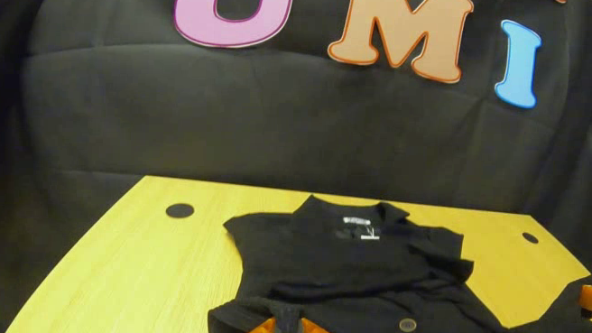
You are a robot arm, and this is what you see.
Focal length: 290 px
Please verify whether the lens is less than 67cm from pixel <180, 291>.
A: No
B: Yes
B
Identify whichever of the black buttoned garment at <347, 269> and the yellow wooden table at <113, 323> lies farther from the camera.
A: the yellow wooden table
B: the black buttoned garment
B
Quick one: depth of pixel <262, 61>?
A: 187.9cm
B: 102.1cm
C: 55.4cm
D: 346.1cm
C
